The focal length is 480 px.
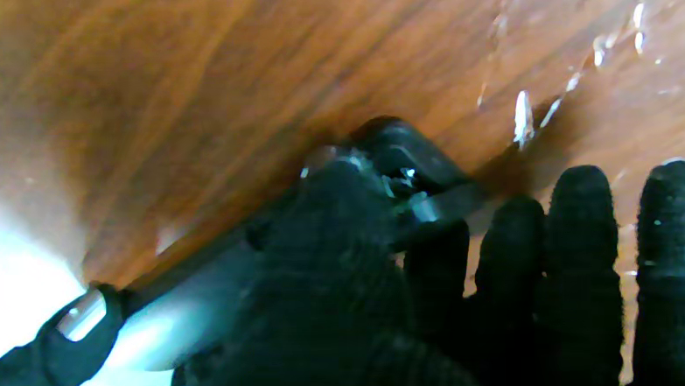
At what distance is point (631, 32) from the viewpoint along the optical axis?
0.110 metres

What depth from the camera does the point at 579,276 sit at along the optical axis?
10.8 centimetres

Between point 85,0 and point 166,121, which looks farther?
point 166,121

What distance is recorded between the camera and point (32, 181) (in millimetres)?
141

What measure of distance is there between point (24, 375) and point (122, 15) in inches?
4.32

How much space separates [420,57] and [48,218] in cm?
11.5

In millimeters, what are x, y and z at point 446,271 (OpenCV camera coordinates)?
(32, 24, 140)

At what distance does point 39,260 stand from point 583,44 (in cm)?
17.2

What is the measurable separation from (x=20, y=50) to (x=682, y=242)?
0.147 metres

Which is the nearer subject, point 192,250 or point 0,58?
point 0,58

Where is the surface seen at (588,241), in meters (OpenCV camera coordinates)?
(0.061, 0.012, 0.110)

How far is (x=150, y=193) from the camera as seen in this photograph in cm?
14.6

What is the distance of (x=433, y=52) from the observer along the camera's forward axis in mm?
114

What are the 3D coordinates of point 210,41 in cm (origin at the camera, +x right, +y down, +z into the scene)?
(-2.8, -3.3, 11.1)

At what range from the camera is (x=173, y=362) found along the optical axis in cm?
20.5

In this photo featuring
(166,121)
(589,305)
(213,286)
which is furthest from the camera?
(213,286)

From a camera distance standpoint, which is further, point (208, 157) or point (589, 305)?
point (208, 157)

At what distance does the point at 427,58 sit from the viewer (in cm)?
11.5

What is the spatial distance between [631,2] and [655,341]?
0.078 metres

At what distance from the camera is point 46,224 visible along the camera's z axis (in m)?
0.154

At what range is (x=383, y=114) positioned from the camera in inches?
5.01

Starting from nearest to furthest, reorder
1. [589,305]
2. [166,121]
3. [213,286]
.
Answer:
[589,305], [166,121], [213,286]

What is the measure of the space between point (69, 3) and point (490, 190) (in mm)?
114
